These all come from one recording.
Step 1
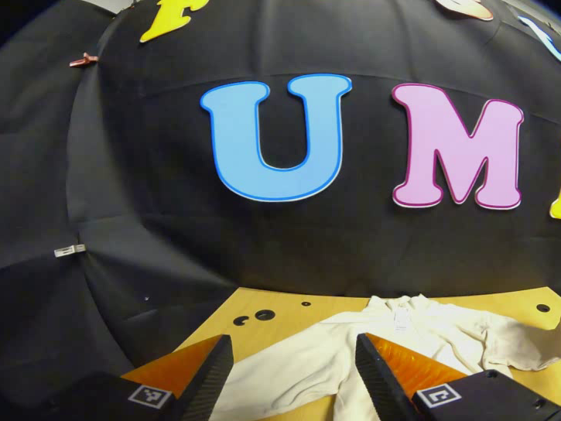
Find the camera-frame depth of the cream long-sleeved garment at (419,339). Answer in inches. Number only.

15.3

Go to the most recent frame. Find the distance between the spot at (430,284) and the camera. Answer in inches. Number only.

20.7

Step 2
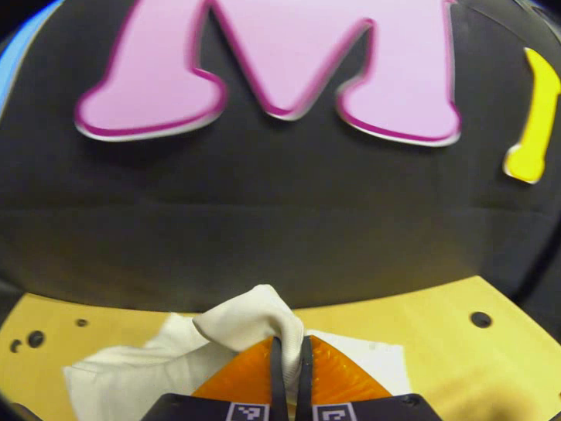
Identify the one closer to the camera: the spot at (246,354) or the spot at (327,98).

spot at (246,354)

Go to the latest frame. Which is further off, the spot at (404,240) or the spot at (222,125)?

spot at (404,240)

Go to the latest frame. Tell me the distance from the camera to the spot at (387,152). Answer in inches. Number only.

7.5

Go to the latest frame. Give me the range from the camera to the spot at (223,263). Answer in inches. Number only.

10.2

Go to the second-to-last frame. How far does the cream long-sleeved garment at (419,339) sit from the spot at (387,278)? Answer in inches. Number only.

7.9

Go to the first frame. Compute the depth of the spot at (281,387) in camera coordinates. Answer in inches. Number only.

12.2

